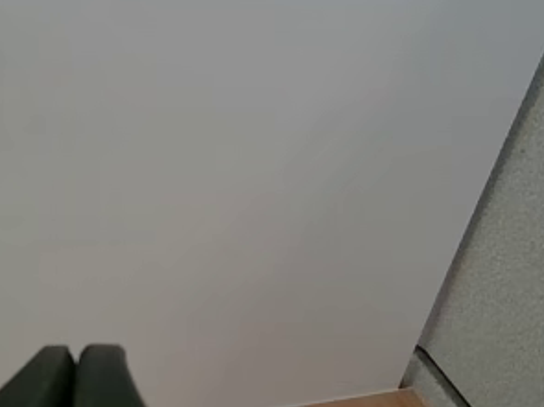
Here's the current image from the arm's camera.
Question: Compare the depth of the point at x=482, y=398 and the point at x=157, y=162. Which is farther?
Answer: The point at x=482, y=398.

Question: Compare the depth of the point at x=165, y=164 and the point at x=471, y=144. Which is farther?
Answer: The point at x=471, y=144.

Question: Compare the depth of the point at x=144, y=100 and the point at x=305, y=251. Which is farther?
Answer: The point at x=305, y=251.

Question: Measure the point at x=471, y=144 to the point at x=323, y=304, straight line. I need it in metres.
Answer: ~0.154 m.

Question: Please report the distance between the lens and the point at x=323, y=304. I need it in metres.
Answer: ~0.543 m.

Question: How far from the point at x=305, y=251 is the point at x=482, y=398 in metres?
Answer: ~0.197 m.

Question: If you stretched a string from the point at x=144, y=100 straight to the point at x=165, y=164, how long would it be in metres?
Answer: ~0.046 m.

